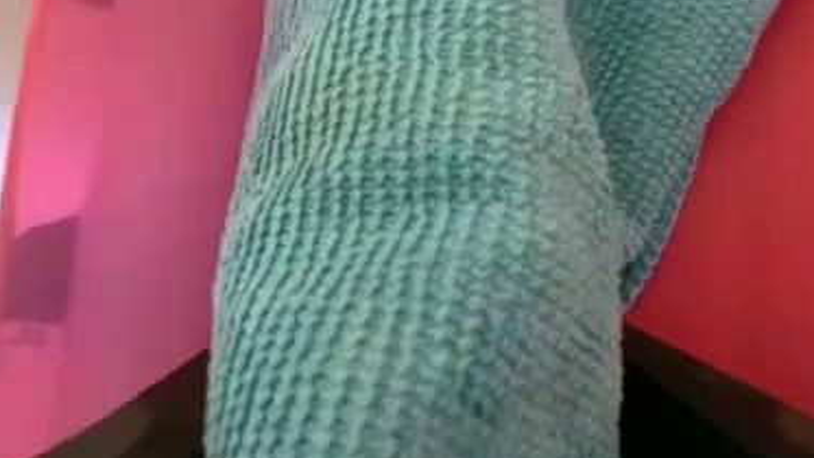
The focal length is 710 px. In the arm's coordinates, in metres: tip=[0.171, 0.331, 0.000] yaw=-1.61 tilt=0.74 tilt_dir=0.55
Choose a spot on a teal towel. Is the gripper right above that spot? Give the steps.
Teal towel: at (446, 153)
Spot straight below the gripper: (449, 339)
Gap right in the image ≈ 0.017 m
Gap up in the image ≈ 0.014 m
Image right, in the arm's axes = (cos(yaw), sin(yaw)) = (cos(-1.61), sin(-1.61)) = (-0.039, -0.999)
Image up, in the arm's axes = (-sin(yaw), cos(yaw)) = (0.999, -0.039)
Move = gap right × image right + gap up × image up = 0.017 × (-0.039, -0.999) + 0.014 × (0.999, -0.039) = (0.013, -0.018) m
New position = tip + move = (0.171, 0.331) + (0.013, -0.018) = (0.184, 0.313) m
Length of the move = √(0.013² + (-0.018)²) = 0.022 m
Lined up (within 0.02 m)? 0.022 ≥ 0.02, so no
